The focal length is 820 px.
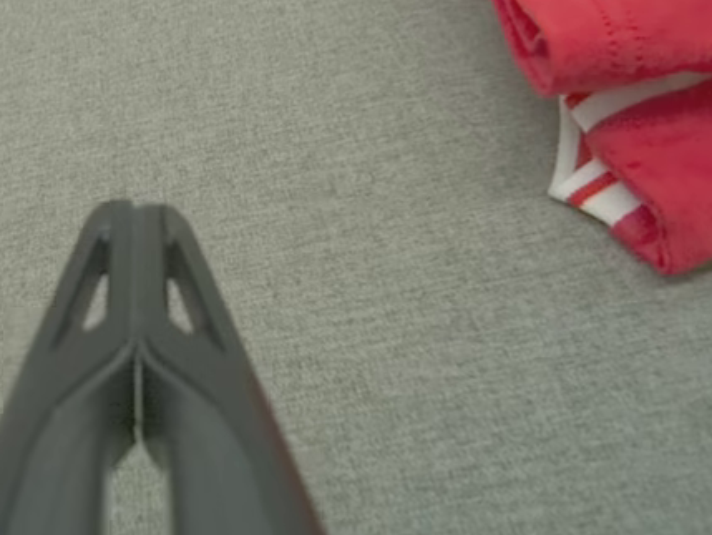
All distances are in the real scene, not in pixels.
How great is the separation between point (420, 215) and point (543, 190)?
3.0 centimetres

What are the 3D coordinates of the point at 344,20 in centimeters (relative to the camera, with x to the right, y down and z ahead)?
(-0.3, -8.1, 27.5)

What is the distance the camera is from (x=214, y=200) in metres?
0.226

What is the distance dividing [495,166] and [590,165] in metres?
0.022

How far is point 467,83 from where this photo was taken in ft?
0.817

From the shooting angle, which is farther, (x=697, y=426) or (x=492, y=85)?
(x=492, y=85)

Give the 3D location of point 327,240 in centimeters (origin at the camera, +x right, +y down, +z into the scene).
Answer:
(-0.7, -0.7, 21.6)

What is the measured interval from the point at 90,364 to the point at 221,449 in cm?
1.5

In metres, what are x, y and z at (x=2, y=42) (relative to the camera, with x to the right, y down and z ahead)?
(-0.132, -0.086, 0.290)

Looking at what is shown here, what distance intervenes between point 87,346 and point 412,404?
11.8 centimetres

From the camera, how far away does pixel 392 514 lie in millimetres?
176

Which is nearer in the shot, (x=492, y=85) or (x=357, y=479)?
(x=357, y=479)

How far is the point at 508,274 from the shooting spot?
208 millimetres

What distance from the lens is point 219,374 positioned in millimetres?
79

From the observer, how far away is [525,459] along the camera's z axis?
182 millimetres

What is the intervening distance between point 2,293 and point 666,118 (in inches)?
6.50

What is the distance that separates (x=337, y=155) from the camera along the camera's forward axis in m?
0.234

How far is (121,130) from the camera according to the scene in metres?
0.248

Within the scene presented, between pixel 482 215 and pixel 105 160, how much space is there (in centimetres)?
10.6

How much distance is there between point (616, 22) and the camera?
0.192 meters
